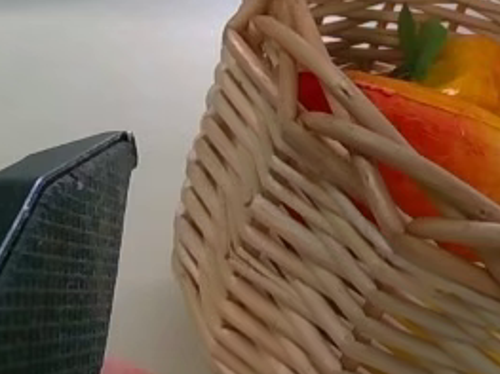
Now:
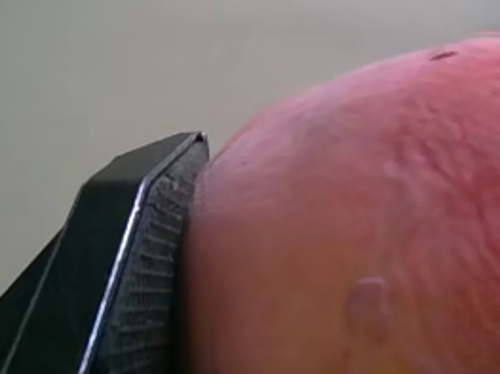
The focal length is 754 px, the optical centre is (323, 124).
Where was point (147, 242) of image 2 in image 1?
on the gripper
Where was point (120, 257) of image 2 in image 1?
on the gripper
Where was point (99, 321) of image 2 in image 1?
on the gripper
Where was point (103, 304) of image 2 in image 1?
on the gripper
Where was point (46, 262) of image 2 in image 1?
on the gripper
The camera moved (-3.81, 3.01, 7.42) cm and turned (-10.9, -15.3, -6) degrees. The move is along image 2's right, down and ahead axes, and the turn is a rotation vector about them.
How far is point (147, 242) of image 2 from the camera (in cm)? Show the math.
Same point in image 1: it moves with the camera, so can't triangulate
Estimated depth ≈ 7.2 cm
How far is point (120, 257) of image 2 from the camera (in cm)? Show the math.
Same point in image 1: it moves with the camera, so can't triangulate
Estimated depth ≈ 6.6 cm
